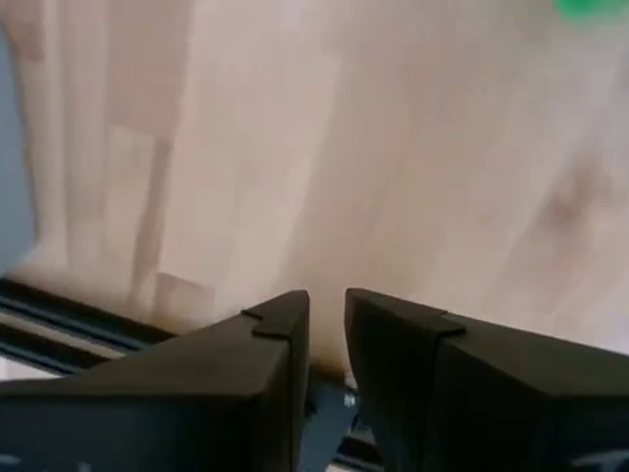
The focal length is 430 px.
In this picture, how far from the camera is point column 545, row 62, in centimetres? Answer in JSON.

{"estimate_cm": 24.1}

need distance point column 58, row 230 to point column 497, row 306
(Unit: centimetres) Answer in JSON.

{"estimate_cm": 32.8}

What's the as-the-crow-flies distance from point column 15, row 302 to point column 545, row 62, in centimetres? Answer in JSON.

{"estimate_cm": 40.6}

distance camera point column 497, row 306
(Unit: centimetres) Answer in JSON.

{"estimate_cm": 30.6}

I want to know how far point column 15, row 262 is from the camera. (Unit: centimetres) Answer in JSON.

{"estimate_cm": 29.8}

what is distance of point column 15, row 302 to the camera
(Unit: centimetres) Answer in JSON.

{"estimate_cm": 32.4}

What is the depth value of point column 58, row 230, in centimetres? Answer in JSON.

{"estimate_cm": 31.0}

